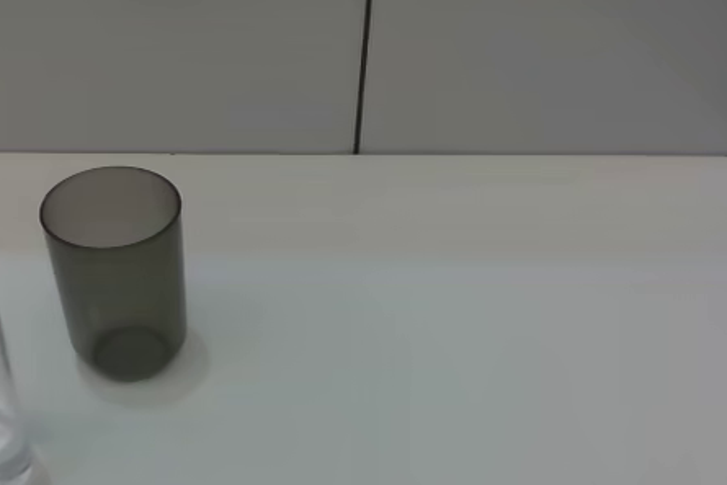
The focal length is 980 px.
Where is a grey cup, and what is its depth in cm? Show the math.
Position in the image: (108, 219)
Edges: (108, 167), (117, 379)
Apparent span = sqrt((117 - 108)**2 + (379 - 167)**2) = 212 px
Real span ~ 11.1 cm
Depth = focal length * real span / apparent span = 980 * 11.1 / 212 = 51.3 cm
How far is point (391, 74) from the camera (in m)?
0.665
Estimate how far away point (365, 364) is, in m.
0.538
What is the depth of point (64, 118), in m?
0.701
